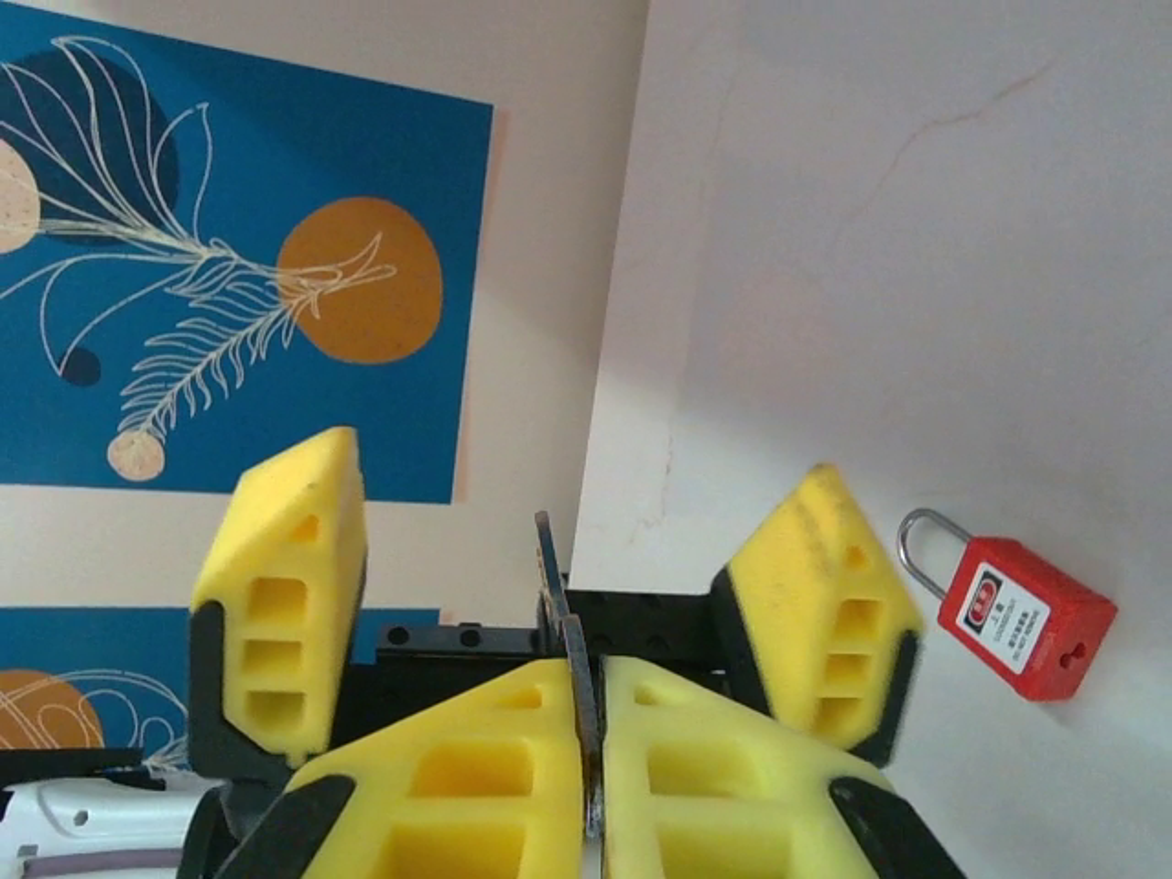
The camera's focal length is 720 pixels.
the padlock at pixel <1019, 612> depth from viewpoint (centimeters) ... 24
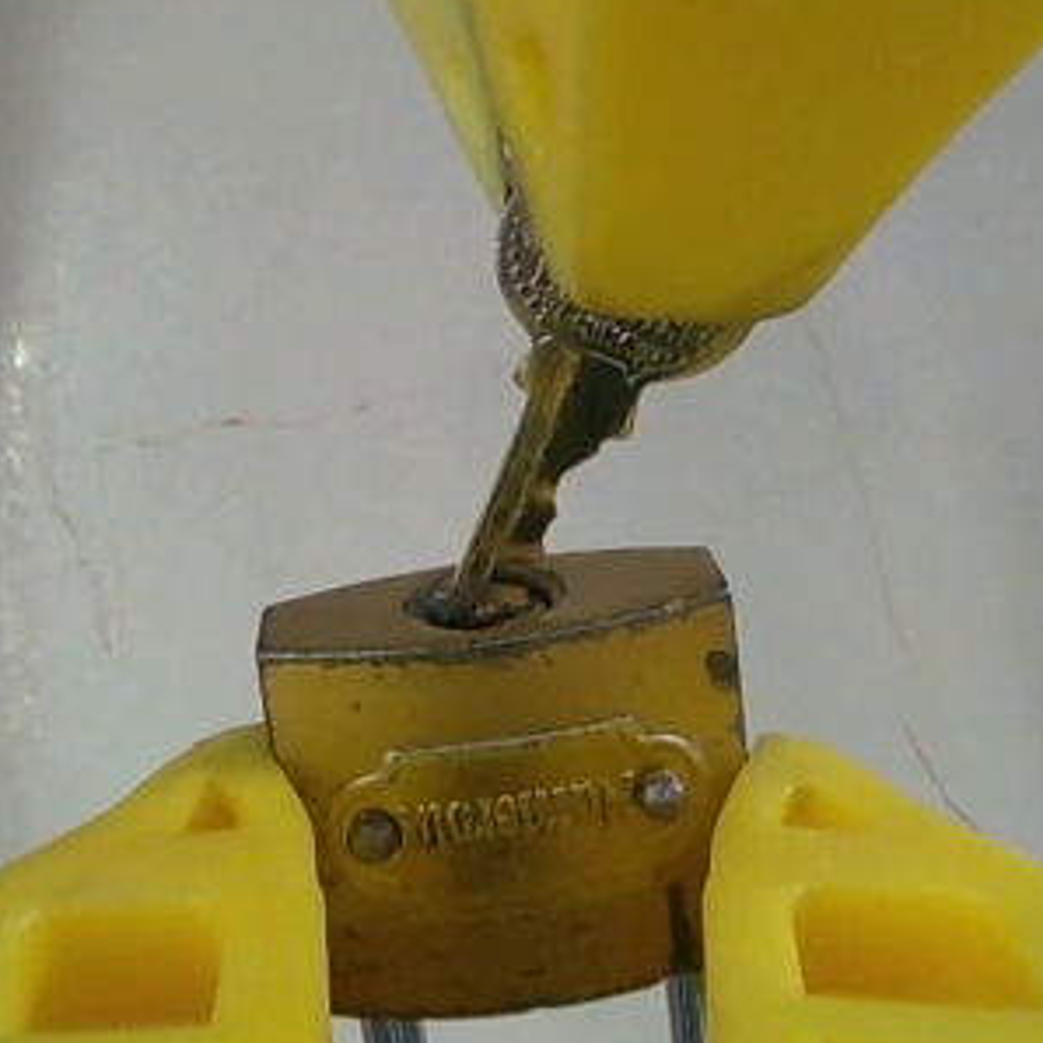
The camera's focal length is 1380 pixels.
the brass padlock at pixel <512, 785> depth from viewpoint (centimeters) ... 8
